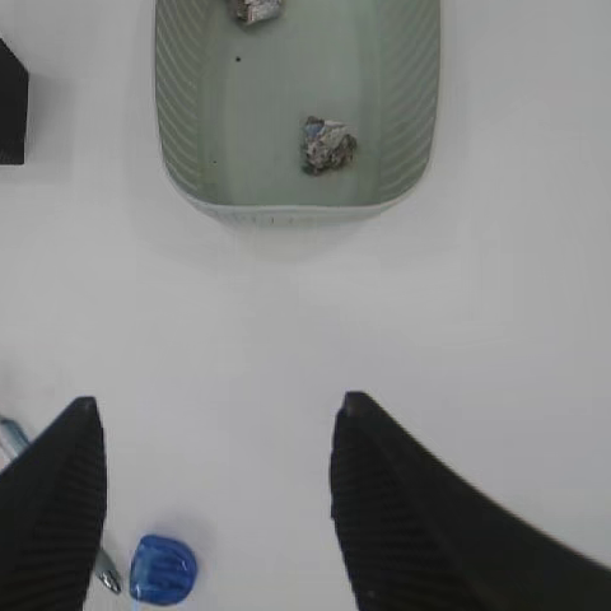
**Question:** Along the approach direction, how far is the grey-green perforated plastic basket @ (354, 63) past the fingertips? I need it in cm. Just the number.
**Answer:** 35.4

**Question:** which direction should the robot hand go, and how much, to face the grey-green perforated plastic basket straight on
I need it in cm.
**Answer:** 10.4 to the right; 3.1 up

